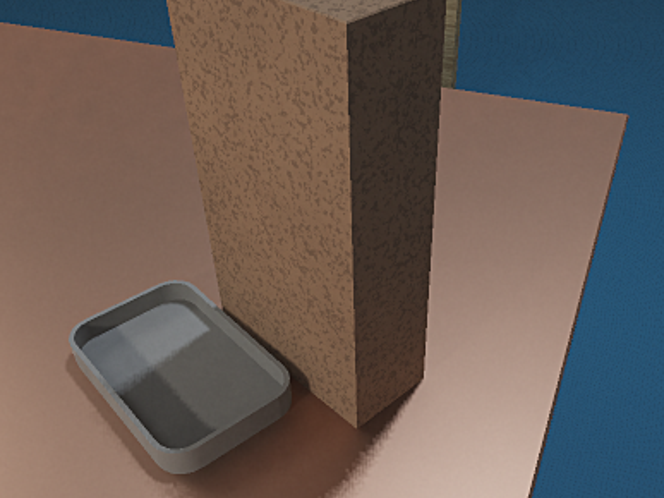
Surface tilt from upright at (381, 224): 0°
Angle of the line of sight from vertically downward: 54°
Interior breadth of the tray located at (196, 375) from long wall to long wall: 9cm
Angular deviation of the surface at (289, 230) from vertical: 0°
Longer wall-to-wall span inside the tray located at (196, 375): 14cm
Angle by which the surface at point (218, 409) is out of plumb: 90°
